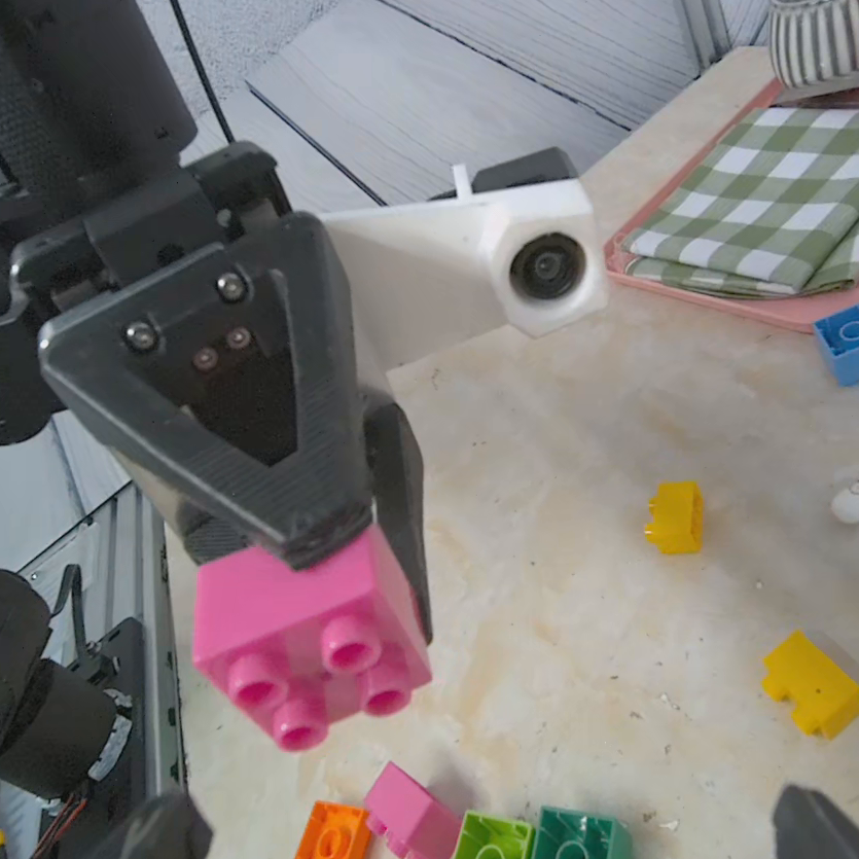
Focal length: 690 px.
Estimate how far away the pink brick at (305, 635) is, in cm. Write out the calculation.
True size ≈ 2.9 cm
Edge pixels: (293, 571), (326, 736)
Size in the image = sqrt((326 - 293)^2 + (736 - 571)^2) = 168 px
Distance = focal length * true size / size in the image = 690 * 2.9 / 168 = 11.9 cm
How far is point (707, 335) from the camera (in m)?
0.429
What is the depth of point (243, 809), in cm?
36.2
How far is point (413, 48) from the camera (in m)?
0.643
